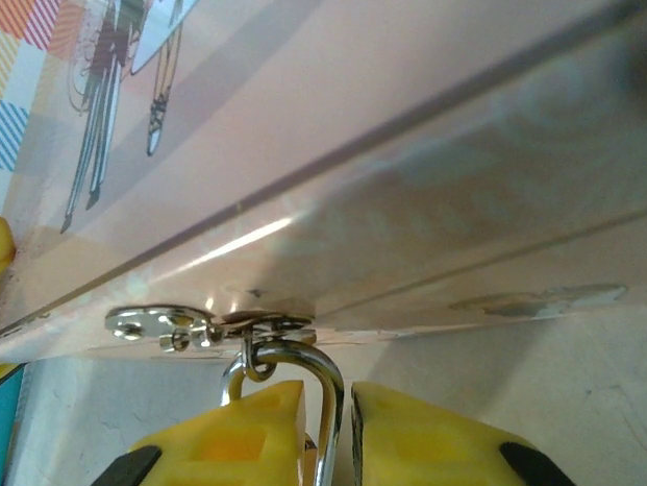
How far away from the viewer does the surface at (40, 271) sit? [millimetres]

Its depth is about 90 millimetres.

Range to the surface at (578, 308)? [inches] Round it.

About 3 inches from the camera.

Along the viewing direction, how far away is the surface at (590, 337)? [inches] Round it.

About 3 inches from the camera.

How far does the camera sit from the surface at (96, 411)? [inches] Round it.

I'd say 10 inches.

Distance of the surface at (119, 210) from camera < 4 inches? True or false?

true

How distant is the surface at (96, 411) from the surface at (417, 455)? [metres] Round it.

That's roughly 0.26 metres.

